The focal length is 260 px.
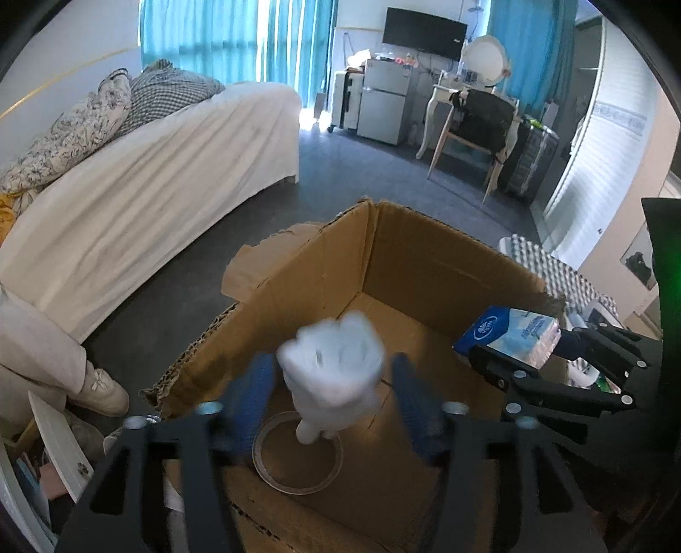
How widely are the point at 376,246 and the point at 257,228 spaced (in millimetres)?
981

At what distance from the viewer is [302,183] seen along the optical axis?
147.6 centimetres

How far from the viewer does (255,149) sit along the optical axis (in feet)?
3.210

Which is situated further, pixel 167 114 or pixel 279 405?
pixel 167 114

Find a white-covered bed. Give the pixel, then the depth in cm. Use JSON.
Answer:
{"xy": [149, 179], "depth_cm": 60.5}

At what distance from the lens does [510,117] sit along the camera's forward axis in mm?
1003

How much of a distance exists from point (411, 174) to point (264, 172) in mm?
1103

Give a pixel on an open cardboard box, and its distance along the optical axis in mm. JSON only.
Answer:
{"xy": [426, 264], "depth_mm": 276}

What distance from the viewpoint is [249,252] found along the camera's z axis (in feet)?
0.642

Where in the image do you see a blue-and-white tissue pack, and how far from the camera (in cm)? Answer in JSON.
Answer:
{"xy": [511, 332], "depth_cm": 13.6}

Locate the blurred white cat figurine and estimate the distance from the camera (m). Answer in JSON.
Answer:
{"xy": [332, 366], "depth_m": 0.099}

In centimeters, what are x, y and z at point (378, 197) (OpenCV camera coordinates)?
(27.9, -54.5, 142.8)

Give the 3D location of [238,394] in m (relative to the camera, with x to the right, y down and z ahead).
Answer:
(-0.032, 0.036, 0.082)

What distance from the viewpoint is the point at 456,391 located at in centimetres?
27.0

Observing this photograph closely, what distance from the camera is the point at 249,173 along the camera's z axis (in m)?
1.021

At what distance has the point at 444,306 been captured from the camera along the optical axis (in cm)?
29.5

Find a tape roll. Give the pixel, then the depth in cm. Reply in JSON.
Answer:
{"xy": [298, 455], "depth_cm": 21.8}

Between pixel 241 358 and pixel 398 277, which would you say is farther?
pixel 398 277

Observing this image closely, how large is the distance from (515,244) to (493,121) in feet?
4.190

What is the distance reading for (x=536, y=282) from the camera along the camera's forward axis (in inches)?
8.05

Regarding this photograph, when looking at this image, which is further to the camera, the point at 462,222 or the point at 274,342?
the point at 462,222

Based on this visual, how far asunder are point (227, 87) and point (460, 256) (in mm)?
1492
